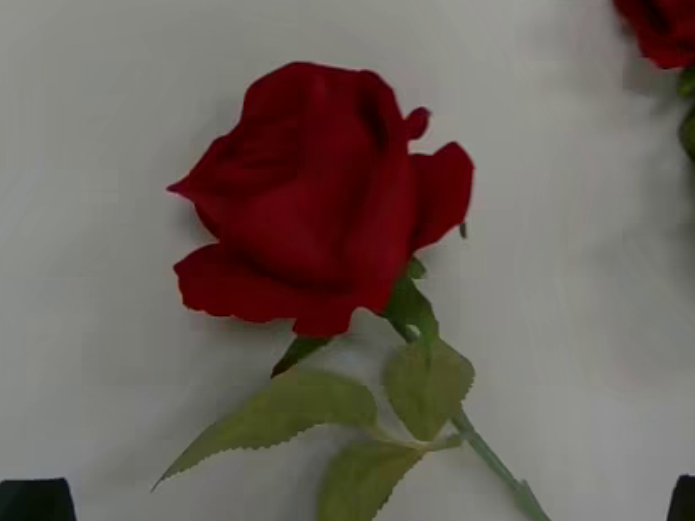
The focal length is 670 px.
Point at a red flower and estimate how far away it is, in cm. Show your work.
Position in the image: (315, 197)
Edge pixels: (228, 315), (397, 103)
Size in the image = √((397 − 228)² + (315 − 103)²) = 271 px
Actual size ≈ 7.6 cm
Distance from the camera = focal length × actual size / size in the image = 670 × 7.6 / 271 = 18.8 cm
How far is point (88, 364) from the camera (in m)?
0.20
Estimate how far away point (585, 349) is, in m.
0.29
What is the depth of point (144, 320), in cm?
21.1
